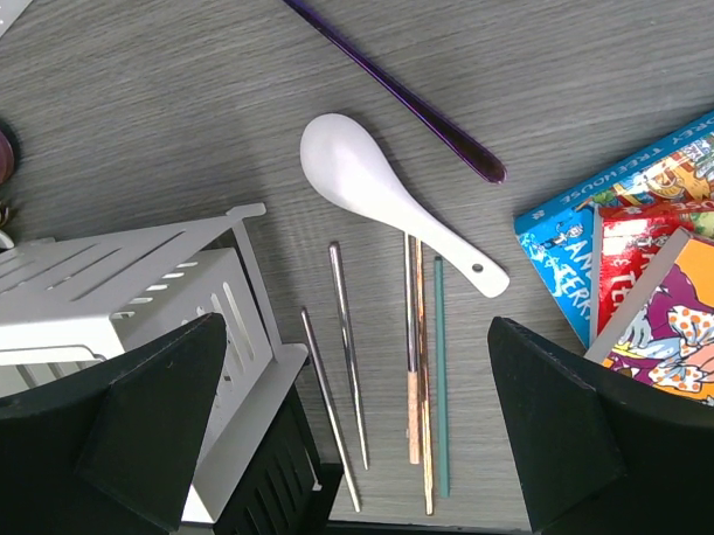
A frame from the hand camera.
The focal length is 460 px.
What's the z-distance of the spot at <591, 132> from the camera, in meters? 0.214 meters
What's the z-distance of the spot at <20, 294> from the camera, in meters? 0.208 meters
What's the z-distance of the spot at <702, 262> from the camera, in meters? 0.173 meters
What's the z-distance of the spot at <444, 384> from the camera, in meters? 0.292 meters
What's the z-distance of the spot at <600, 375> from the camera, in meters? 0.093 meters
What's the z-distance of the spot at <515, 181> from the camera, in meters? 0.231 meters
